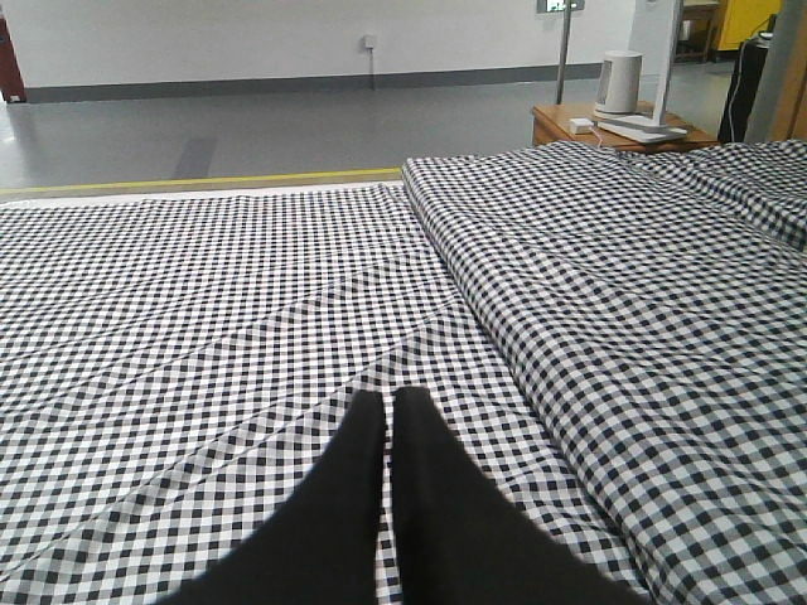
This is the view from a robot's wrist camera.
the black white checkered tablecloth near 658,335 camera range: 77 cm
